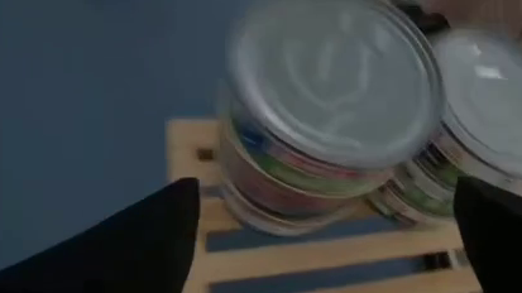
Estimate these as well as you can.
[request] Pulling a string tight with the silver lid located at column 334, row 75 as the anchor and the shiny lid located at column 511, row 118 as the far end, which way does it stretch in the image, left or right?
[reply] Right
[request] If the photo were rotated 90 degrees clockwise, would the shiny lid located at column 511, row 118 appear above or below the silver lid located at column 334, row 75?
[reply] Below
